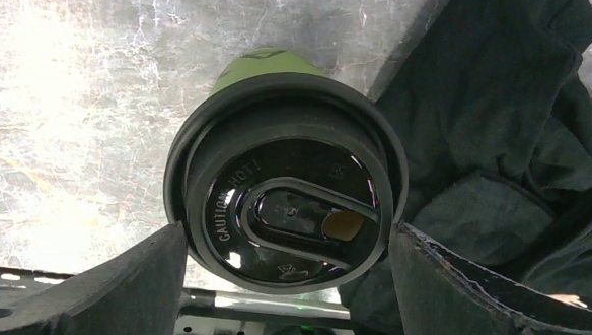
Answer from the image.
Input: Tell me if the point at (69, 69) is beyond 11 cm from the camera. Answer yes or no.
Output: yes
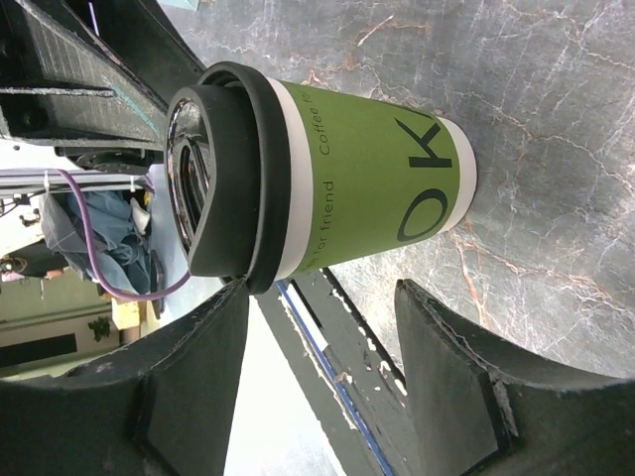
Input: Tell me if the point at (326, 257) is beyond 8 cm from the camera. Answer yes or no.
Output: yes
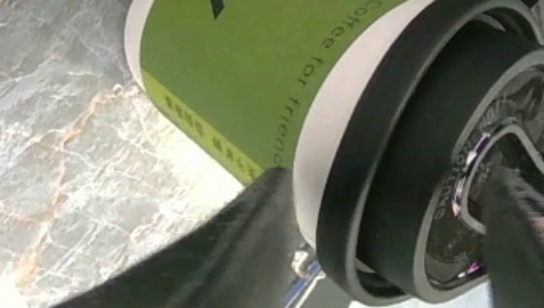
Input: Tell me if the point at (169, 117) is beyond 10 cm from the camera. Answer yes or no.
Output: yes
